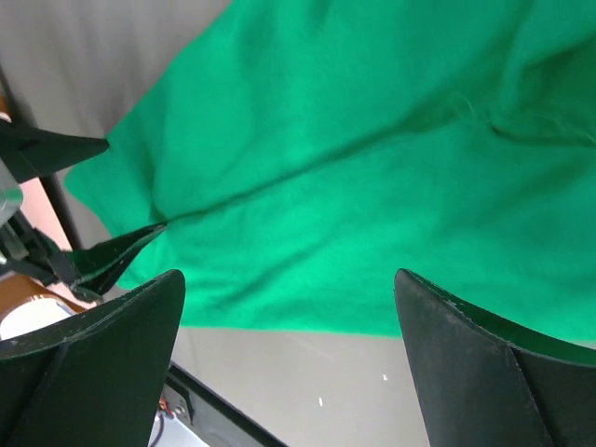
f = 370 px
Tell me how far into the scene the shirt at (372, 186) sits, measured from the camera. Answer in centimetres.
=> 18.5 cm
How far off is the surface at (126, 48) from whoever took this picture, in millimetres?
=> 257 mm
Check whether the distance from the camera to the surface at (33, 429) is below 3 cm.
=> Nope
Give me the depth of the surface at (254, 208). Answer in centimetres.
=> 24.7 cm
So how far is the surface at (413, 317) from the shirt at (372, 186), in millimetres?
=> 79 mm
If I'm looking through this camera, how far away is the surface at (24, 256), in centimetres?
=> 23.9 cm
